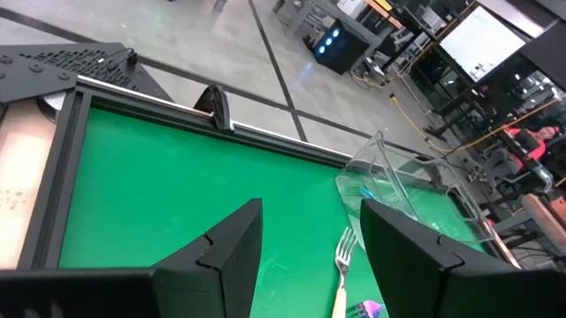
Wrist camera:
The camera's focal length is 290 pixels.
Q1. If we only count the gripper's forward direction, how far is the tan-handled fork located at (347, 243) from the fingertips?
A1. 23.9 cm along the approach axis.

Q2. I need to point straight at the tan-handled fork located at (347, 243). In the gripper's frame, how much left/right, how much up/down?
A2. You'd move 7.4 cm right and 18.7 cm down.

